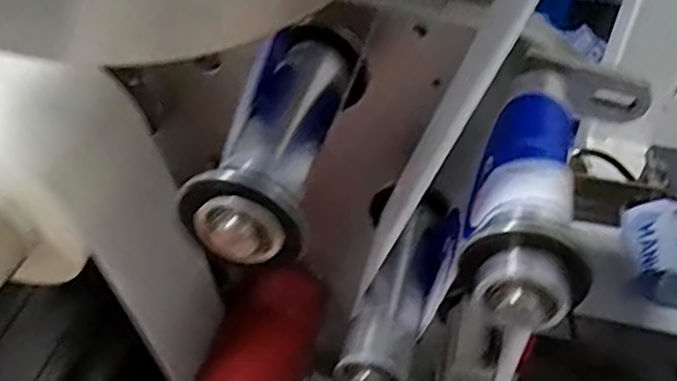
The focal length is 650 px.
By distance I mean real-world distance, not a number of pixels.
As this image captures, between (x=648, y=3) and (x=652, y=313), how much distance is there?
1.340 feet

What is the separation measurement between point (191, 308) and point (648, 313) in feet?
1.694

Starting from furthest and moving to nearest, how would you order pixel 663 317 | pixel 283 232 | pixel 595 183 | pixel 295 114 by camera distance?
pixel 595 183 > pixel 663 317 > pixel 295 114 > pixel 283 232

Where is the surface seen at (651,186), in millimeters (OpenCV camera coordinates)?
(378, -5, 766)

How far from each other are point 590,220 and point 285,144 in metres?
0.616

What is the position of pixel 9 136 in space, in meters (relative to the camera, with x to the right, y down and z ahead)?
(-0.134, -0.021, 0.282)

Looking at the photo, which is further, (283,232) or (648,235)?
(648,235)

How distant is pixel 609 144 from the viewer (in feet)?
3.257

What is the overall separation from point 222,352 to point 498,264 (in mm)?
230

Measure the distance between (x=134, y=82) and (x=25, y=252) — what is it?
102 mm

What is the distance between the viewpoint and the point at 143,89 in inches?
13.73

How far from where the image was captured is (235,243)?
0.221 meters

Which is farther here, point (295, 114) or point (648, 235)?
point (648, 235)

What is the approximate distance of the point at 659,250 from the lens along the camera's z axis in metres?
0.685

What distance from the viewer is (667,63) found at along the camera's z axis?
34.07 inches

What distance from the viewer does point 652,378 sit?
2.238 ft

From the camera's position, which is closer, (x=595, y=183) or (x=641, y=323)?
(x=641, y=323)

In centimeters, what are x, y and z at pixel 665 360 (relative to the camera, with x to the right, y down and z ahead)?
(35.8, 18.5, 68.0)

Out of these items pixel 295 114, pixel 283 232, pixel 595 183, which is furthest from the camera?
pixel 595 183

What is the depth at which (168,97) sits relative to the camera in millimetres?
356

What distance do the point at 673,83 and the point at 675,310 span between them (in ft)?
1.200

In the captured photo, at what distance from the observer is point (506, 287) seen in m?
0.200

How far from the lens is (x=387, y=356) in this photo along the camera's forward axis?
0.866 feet
